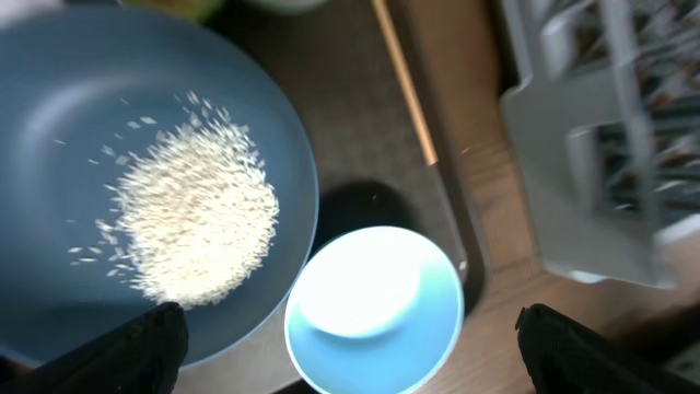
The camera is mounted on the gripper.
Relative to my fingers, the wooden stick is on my right.
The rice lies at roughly 238 mm from the camera.
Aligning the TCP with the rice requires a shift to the left.
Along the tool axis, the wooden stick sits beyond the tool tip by 202 mm.
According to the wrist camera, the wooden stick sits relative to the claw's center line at 25 mm up.
